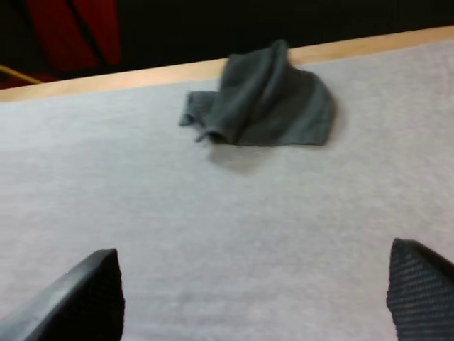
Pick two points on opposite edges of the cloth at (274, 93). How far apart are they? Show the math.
Real span ≈ 21.4 cm
Edges: (189, 93), (328, 93)
Apparent span = 328 - 189 = 139 px
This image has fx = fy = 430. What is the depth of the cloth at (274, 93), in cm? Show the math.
Depth = focal length · real span / apparent span = 430 · 21.4 / 139 = 66.2 cm
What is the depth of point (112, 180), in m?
0.630
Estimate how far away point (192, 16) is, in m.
1.150
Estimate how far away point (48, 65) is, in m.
1.470
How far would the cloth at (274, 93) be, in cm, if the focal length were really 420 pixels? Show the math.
Depth = focal length · real span / apparent span = 420 · 21.4 / 139 = 64.7 cm
